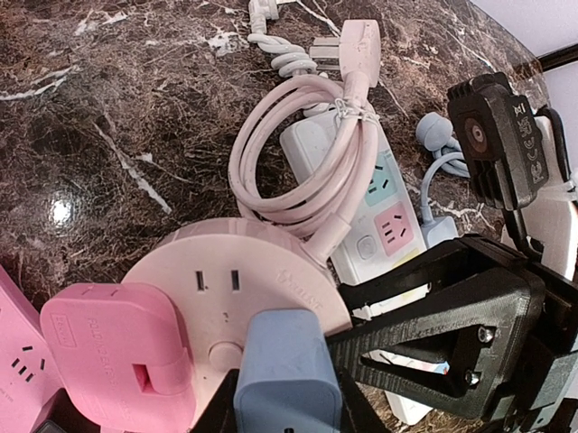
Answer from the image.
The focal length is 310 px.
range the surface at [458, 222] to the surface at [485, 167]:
8.9in
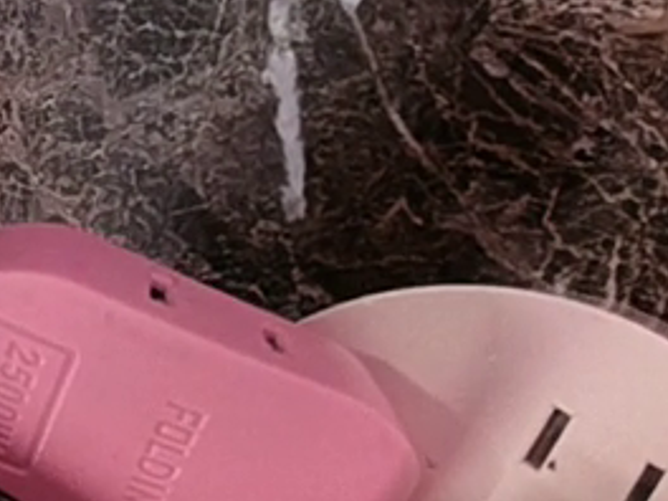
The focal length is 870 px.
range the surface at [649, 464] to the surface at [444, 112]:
2.7in
